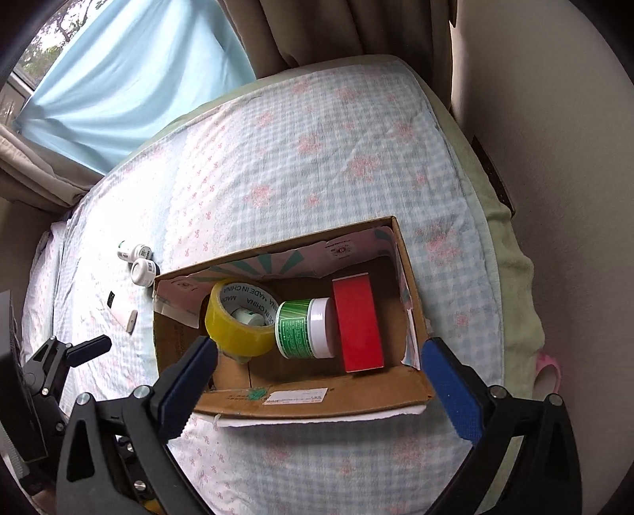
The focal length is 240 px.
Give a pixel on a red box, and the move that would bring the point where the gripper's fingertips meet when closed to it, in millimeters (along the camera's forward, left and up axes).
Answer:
(357, 323), offset (134, -43, -23)

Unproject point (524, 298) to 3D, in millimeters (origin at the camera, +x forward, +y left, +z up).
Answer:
(255, -299, -41)

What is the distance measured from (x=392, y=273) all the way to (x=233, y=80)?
92.3cm

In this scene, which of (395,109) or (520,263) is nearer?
(520,263)

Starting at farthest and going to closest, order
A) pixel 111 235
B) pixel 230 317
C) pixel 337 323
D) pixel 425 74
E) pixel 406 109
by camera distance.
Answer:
1. pixel 111 235
2. pixel 425 74
3. pixel 406 109
4. pixel 337 323
5. pixel 230 317

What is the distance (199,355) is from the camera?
9.4 cm

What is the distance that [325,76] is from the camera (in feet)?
1.42

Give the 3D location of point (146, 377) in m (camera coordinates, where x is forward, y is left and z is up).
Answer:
(0.378, 0.354, -0.225)

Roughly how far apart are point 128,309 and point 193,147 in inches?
16.21

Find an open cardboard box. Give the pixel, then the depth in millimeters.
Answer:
[357, 400], 204 millimeters

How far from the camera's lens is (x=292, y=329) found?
255 mm

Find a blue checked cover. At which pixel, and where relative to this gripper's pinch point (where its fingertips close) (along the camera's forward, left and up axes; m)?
[317, 139], offset (0.262, 0.000, 0.268)

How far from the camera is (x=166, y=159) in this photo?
51.8 cm

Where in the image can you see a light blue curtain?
(131, 79)

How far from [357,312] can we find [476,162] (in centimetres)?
34.4

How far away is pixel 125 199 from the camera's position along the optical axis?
54.0 cm

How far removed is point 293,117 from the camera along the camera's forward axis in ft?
1.40

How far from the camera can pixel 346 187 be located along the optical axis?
1.166 feet

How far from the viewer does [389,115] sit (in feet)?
1.21

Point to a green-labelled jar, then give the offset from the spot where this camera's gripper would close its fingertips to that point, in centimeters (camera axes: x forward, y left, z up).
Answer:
[303,333], offset (12.3, 1.5, -3.1)

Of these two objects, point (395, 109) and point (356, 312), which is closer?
point (356, 312)

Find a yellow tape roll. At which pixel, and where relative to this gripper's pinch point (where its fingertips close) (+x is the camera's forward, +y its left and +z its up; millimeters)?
(234, 333), offset (117, 90, -32)

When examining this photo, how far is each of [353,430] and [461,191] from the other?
371 mm
